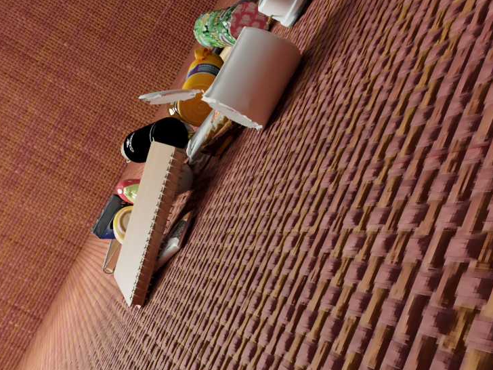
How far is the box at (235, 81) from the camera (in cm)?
68.2
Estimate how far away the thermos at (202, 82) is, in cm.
112.5
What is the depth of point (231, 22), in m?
1.079
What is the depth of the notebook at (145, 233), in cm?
85.8
